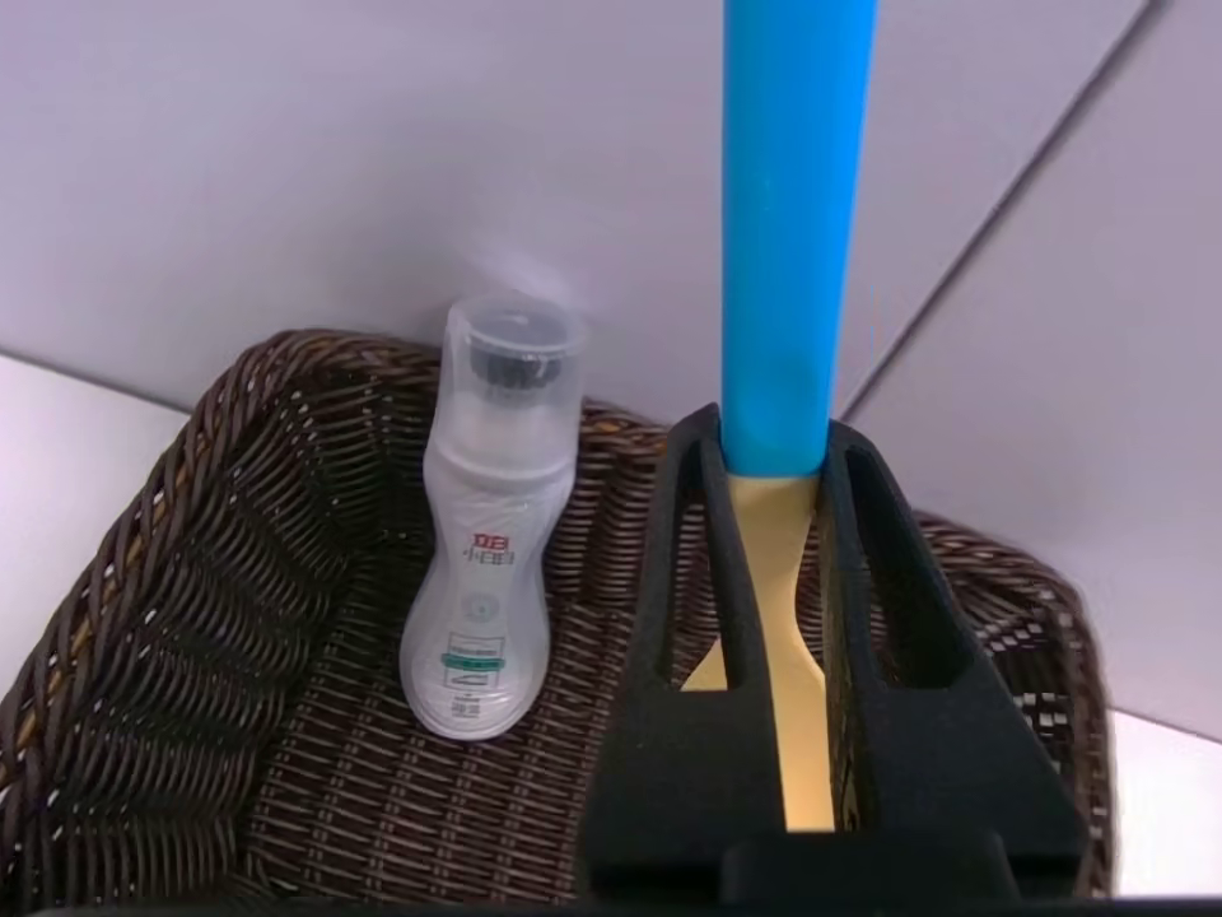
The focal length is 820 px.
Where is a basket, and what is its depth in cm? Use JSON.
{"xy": [206, 766], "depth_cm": 26.0}
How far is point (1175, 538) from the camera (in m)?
0.275
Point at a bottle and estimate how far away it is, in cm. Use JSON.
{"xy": [500, 450], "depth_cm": 22.7}
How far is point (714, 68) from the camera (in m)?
0.172
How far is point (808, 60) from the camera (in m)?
0.083
